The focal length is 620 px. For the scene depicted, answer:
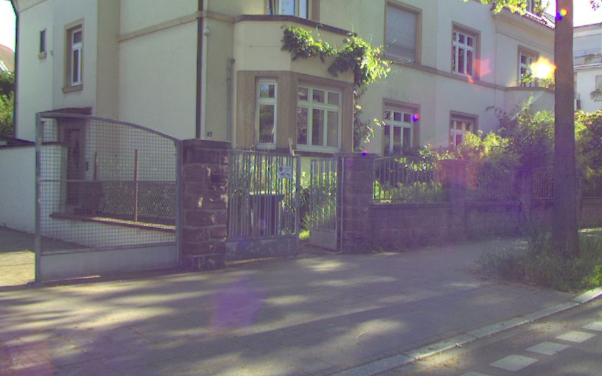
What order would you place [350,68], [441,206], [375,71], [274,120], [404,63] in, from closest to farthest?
[441,206] < [274,120] < [350,68] < [375,71] < [404,63]

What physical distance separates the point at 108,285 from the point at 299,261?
10.8ft

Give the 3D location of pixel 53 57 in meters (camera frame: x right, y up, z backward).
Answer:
(-7.80, 3.99, -19.59)

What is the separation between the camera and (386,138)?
2336 cm

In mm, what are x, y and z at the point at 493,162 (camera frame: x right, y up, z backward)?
(4563, 593, -14670)

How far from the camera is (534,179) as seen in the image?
64.2 feet

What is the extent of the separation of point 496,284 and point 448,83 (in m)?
14.9

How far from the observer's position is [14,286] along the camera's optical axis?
7184 mm

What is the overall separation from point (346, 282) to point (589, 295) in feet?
10.8

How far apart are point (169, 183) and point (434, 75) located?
590 inches

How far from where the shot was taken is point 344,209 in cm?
1131

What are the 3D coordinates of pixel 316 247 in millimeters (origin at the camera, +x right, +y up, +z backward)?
(302, -1080, -11626)

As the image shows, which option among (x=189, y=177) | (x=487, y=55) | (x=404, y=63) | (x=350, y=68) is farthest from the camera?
(x=487, y=55)

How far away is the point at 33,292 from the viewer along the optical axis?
688 centimetres

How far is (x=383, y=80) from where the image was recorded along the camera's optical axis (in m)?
19.8

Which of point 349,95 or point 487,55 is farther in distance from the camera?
point 487,55

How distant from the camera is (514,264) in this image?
944 centimetres

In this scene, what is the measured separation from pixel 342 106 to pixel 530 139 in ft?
16.6

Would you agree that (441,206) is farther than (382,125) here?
No

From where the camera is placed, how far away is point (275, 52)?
15.2m

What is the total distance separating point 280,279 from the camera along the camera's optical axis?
815 cm

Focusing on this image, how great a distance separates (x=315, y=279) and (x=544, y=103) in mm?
20220
